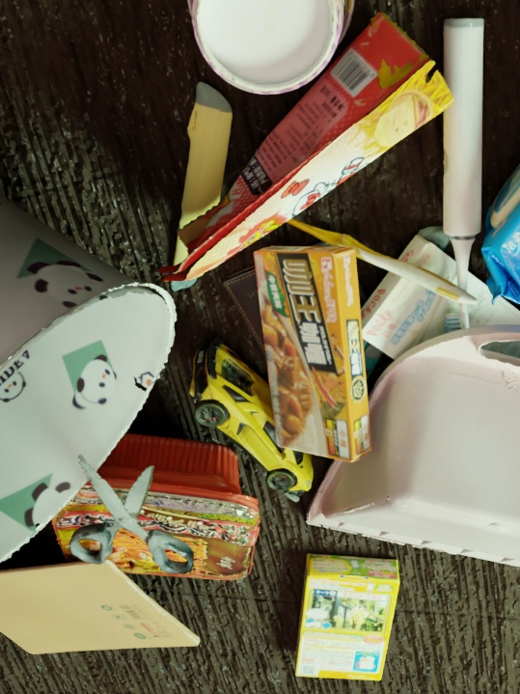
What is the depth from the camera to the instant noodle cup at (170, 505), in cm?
72.4
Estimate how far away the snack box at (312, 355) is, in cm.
64.3
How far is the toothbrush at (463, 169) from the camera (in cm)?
60.5
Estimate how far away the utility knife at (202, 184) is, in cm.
63.8
